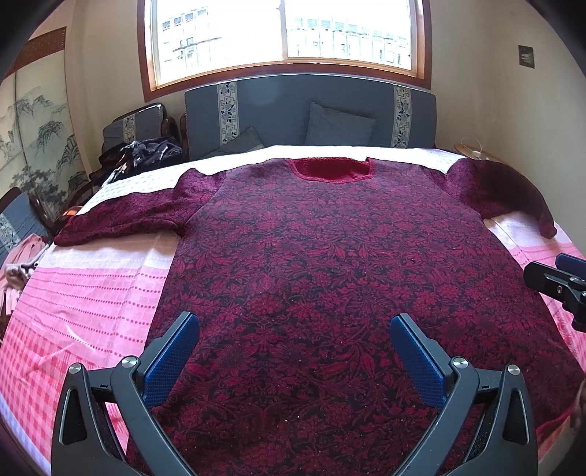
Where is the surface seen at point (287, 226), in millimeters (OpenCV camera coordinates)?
(-8, -24, 254)

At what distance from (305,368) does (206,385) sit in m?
0.068

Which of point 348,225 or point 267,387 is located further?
point 348,225

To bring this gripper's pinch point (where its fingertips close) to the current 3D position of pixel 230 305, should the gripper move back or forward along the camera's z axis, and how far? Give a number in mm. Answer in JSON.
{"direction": "forward", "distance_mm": 45}

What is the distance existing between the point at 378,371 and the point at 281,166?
14.07 inches

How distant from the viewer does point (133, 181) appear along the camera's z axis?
474 mm

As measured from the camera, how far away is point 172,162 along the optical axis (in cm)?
86.8

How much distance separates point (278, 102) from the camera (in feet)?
3.460

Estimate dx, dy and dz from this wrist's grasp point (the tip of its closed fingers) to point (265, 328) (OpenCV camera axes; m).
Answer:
(-0.021, 0.024, 0.027)

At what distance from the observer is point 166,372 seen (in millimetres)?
70

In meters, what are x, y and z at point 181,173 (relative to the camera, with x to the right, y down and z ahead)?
(-0.265, -0.175, 0.465)

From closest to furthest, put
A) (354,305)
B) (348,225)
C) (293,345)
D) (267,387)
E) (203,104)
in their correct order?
(267,387), (293,345), (354,305), (348,225), (203,104)

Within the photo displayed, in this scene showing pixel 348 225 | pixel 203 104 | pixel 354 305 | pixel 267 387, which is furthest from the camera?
pixel 203 104

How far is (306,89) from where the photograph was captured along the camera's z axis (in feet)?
3.327

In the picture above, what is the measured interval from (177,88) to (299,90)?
2.615ft

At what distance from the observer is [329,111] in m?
1.011

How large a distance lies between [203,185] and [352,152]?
35.6 cm

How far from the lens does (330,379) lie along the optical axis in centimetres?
13.1

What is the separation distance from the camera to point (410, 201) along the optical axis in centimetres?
29.9

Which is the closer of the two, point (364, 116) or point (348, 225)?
point (348, 225)

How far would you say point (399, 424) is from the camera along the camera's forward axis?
10.1 cm

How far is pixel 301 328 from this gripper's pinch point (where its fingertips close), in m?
0.038

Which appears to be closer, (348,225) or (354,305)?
(354,305)

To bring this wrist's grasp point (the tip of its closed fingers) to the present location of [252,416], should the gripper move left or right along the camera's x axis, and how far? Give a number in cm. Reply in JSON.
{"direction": "left", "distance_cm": 2.6}

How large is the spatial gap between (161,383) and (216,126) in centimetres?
135.1

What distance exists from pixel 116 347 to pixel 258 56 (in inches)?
66.63

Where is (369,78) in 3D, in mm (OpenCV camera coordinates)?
(476, -1075, 1080)
